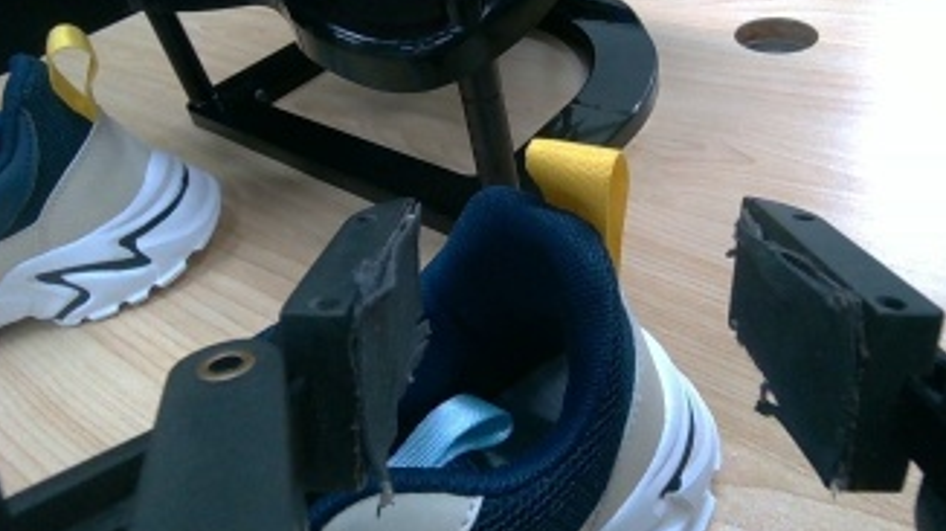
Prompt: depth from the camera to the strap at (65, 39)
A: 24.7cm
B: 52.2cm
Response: A

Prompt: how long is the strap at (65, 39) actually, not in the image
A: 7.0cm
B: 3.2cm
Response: B

